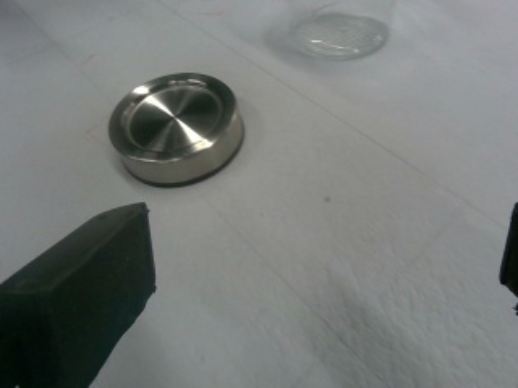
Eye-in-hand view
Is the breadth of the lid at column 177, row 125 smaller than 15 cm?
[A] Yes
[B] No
A
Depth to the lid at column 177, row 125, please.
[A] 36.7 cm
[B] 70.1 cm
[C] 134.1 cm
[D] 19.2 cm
D
